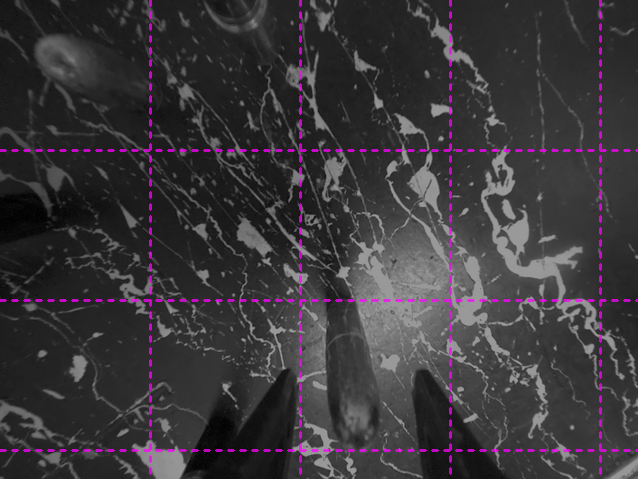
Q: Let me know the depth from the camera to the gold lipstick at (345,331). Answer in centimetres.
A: 12 cm
